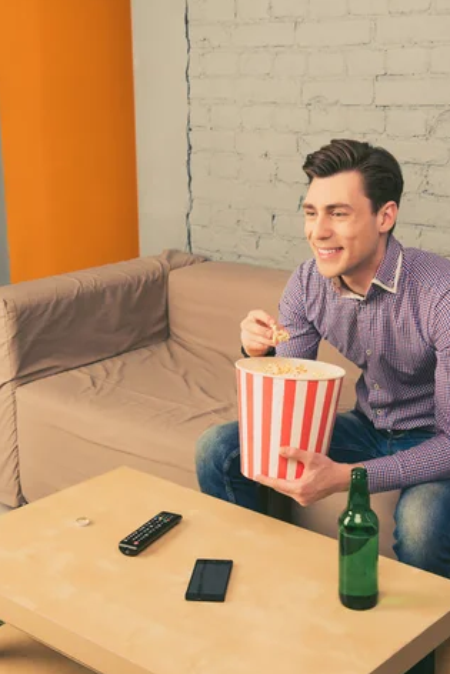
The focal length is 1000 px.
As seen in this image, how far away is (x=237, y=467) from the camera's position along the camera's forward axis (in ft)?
6.83

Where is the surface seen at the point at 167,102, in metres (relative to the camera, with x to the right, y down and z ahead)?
(-0.19, -0.80, 3.39)

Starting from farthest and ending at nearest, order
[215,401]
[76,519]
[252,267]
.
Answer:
[252,267] > [215,401] > [76,519]

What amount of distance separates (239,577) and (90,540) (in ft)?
0.98

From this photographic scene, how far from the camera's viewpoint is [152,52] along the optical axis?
341cm

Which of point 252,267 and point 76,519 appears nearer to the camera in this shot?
point 76,519

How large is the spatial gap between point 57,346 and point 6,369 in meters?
0.18

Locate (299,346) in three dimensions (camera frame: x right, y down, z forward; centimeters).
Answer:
(16, 2, 212)

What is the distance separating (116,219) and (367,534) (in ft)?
9.45

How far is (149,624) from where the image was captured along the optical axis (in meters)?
1.47

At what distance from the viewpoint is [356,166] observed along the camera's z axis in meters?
1.87

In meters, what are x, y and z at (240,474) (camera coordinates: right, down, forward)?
(0.03, 0.29, 2.09)

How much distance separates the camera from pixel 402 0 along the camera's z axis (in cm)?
270

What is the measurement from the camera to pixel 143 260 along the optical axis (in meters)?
3.22

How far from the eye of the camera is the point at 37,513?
1.86 m

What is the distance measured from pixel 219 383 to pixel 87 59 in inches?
71.2

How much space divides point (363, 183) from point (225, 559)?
2.43 feet

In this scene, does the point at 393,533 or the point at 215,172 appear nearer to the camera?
the point at 393,533

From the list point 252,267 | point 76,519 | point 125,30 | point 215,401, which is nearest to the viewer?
point 76,519

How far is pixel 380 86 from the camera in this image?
2.79 m

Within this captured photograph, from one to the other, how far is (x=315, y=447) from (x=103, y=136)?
2711mm

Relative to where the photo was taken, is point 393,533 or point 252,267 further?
point 252,267

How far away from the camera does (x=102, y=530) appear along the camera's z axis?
5.83ft
